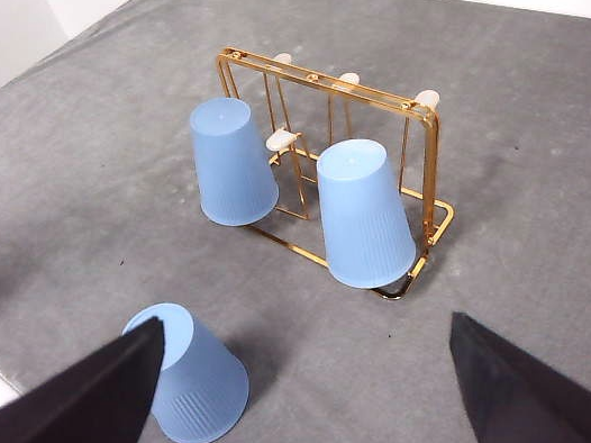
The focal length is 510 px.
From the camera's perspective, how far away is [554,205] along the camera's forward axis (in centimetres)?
50.6

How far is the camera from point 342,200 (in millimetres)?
385

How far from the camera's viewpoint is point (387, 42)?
744 millimetres

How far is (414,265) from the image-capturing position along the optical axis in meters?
0.494

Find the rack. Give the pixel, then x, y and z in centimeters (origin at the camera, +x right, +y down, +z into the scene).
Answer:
(326,89), at (2.6, -11.0, 41.7)

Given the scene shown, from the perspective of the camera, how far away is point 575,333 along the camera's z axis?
422 millimetres

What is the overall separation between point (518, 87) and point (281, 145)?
1.208 ft

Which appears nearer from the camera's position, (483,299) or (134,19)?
(483,299)

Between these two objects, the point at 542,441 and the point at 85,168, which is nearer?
the point at 542,441

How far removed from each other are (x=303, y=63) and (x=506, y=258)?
16.77 inches

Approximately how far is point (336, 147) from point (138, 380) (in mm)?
315

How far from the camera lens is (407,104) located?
0.386 meters

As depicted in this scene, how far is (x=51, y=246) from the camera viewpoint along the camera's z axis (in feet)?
1.977

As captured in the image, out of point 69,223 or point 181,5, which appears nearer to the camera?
point 69,223

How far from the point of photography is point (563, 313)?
1.425ft

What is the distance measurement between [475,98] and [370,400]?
15.87 inches

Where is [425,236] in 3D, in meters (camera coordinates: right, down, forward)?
(0.125, 0.015, 0.487)

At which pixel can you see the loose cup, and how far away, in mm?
(191, 373), 370 mm

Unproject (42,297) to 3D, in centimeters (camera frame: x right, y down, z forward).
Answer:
(-27.2, 8.1, 55.6)
